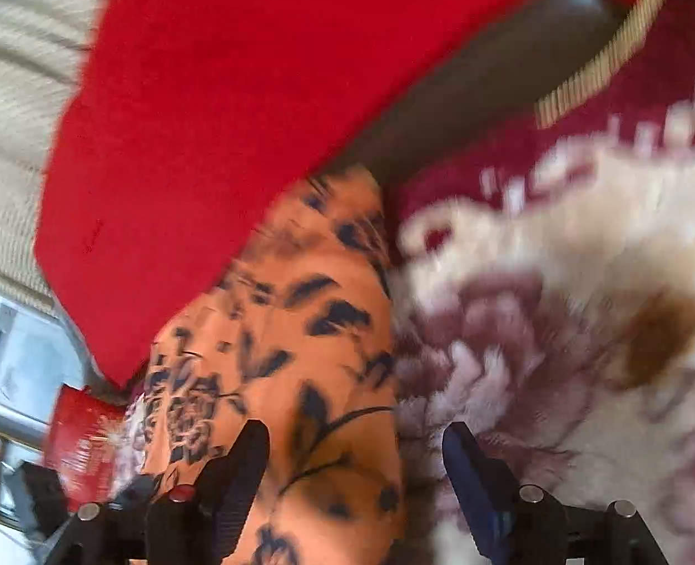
* **sensor-to-point at 282,375 distance:** 14 centimetres.
* **measured depth of the point at 201,509:** 6 centimetres.
* **the point at 482,521 distance to camera:** 6 centimetres.
* **camera proximity the point at 365,289 vs the point at 469,436:** The point at 469,436.
* **viewer distance to the point at 478,450:** 8 centimetres.
* **measured depth of the point at 205,477:** 7 centimetres.
